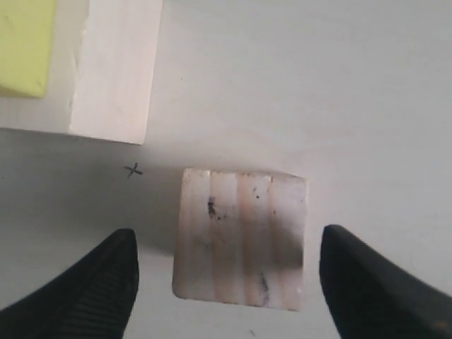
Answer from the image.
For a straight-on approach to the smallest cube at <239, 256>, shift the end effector 0.4 cm right and 0.9 cm down.
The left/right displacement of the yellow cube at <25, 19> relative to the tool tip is 5.6 cm left.
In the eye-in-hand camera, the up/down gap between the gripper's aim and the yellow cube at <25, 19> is 7.5 cm up.
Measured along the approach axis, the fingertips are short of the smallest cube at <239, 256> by 1.1 cm.
